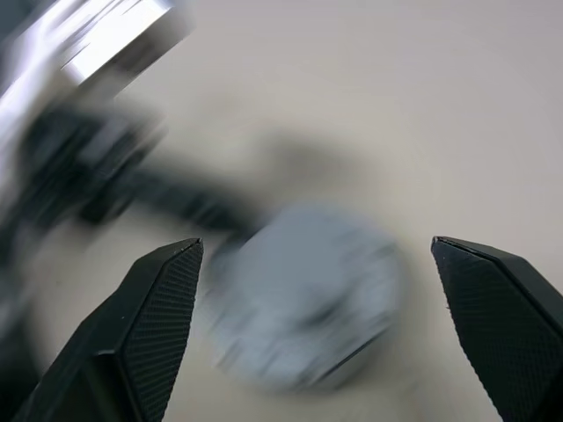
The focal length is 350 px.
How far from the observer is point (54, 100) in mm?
132

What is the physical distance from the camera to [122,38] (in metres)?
0.13

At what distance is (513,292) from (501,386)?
19 millimetres

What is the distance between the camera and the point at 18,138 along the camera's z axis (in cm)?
12.8

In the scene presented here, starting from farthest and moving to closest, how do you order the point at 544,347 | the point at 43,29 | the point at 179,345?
the point at 43,29 > the point at 179,345 > the point at 544,347

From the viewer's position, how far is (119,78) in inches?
5.56

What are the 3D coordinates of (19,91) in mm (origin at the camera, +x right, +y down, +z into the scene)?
(-95, -44, 126)

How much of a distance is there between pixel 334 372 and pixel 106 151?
0.14 metres

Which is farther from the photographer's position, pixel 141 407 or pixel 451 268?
pixel 451 268

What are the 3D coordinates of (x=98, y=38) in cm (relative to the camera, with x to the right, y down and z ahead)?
(-6.7, -6.5, 12.9)

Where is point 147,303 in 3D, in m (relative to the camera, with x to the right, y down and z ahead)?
(-0.025, 0.018, 0.066)

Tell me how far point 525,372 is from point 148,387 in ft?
0.23

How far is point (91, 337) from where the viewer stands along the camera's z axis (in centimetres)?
5.9

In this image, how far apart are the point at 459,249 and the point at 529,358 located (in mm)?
30

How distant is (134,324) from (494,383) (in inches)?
2.85

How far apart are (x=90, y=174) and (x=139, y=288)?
0.10 meters

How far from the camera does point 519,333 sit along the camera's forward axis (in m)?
0.07

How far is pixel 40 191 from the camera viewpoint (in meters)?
0.14

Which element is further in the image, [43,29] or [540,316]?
[43,29]

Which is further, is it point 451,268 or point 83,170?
point 83,170

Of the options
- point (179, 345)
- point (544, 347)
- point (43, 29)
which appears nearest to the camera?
point (544, 347)

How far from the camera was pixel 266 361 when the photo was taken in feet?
0.49

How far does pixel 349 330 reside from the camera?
14.8cm
